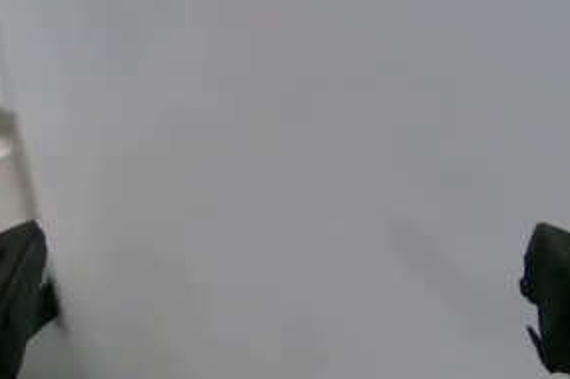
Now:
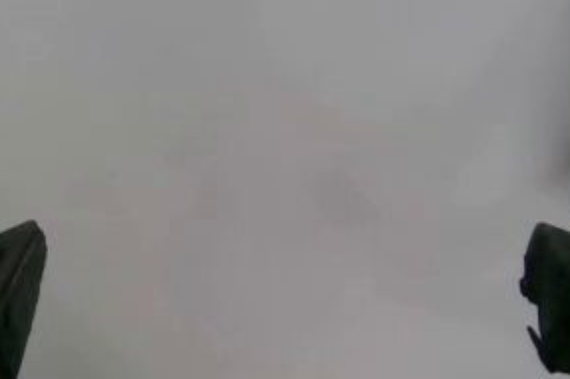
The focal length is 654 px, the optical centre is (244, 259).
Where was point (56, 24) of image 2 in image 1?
[229, 115]
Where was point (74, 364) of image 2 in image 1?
[159, 378]
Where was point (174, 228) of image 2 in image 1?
[287, 304]
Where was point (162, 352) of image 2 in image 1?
out of view
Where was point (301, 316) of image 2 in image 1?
out of view
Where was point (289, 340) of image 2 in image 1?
out of view
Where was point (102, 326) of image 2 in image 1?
[195, 358]
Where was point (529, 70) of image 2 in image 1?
out of view
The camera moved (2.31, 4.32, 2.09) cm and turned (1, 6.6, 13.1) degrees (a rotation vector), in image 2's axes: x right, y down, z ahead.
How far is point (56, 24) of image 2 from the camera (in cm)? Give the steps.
Same point in image 1: (229, 115)
Lens distortion: small
Without the rotation = (229, 115) rotated by (-1, -6.6, -13.1) degrees = (123, 141)
Parallax in y = 141 - 24 = 117 px
Pixels from centre = 141 - 259 = -118 px
Depth = (focal length * move down - pixels from centre * move ahead) / parallax = (654 * 4.32 - (-118) * 2.09) / 117 = (2825.28 - (-246.62)) / 117 = 3071.9 / 117 = 26.3 cm
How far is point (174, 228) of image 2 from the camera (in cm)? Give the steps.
Same point in image 1: (287, 304)
Lens distortion: small
Without the rotation = (287, 304) rotated by (-1, -6.6, -13.1) degrees = (223, 313)
Parallax in y = 313 - 228 = 85 px
Pixels from centre = 313 - 259 = 54 px
Depth = (focal length * move down - pixels from centre * move ahead) / parallax = (654 * 4.32 - 54 * 2.09) / 85 = (2825.28 - 112.86) / 85 = 2712.42 / 85 = 31.9 cm
